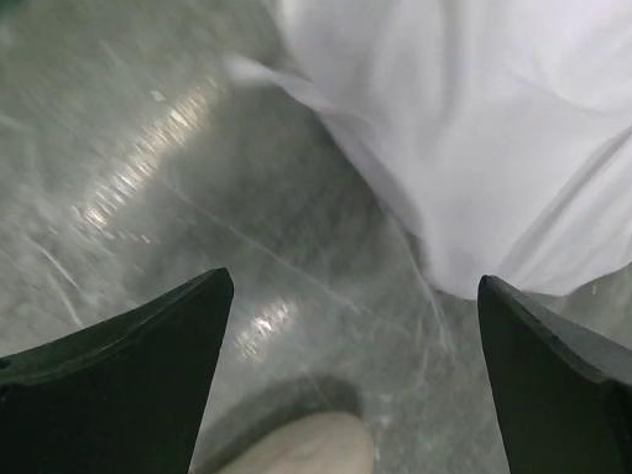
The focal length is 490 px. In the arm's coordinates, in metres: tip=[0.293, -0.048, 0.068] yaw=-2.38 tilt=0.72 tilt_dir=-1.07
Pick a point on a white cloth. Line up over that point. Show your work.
White cloth: pixel (548, 95)
Where the gripper would land: (327, 243)
Offset right in the image ≈ 0.101 m
Offset up in the image ≈ 0.064 m
Image right, in the arm's axes = (cos(yaw), sin(yaw)) = (cos(-2.38), sin(-2.38)) = (-0.724, -0.690)
Image up, in the arm's axes = (-sin(yaw), cos(yaw)) = (0.690, -0.724)
Move = offset right · image right + offset up · image up = 0.101 · (-0.724, -0.690) + 0.064 · (0.690, -0.724) = (-0.029, -0.116) m
New position = tip + move = (0.293, -0.048) + (-0.029, -0.116) = (0.264, -0.164) m
Length of the move = √((-0.029)² + (-0.116)²) = 0.120 m
Lined up before the move (within 0.02 m)? 0.120 ≥ 0.02, so no
